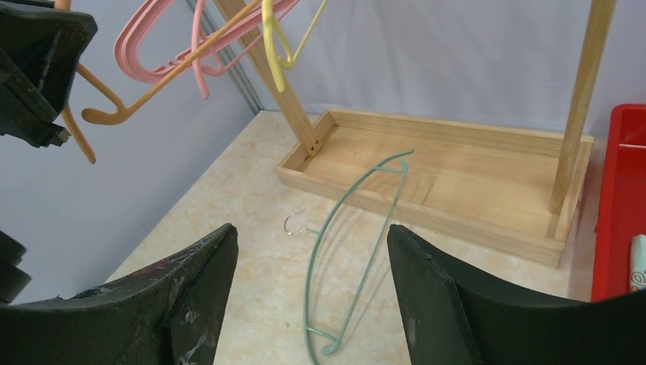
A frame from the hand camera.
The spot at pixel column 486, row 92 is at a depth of 68.8 cm.
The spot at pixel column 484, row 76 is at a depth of 66.6 cm.
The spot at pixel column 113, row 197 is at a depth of 82.7 cm.
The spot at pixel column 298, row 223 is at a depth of 71.1 cm.
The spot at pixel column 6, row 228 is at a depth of 67.3 cm.
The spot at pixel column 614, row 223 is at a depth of 48.7 cm.
